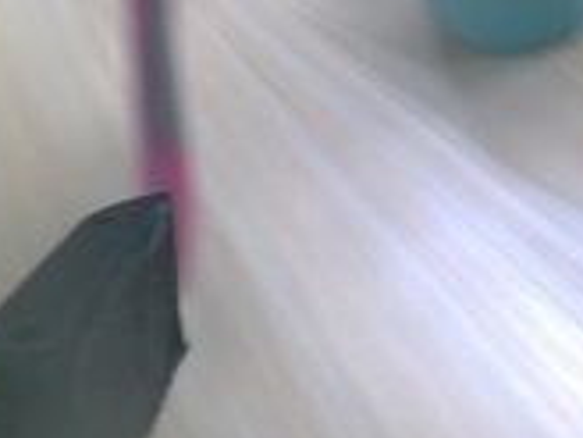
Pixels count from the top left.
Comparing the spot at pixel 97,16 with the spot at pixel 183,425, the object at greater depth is the spot at pixel 97,16.
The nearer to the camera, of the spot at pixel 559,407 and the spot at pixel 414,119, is the spot at pixel 559,407.
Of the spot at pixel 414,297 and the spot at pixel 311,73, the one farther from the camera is the spot at pixel 311,73.
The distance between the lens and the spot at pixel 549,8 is 23 cm.
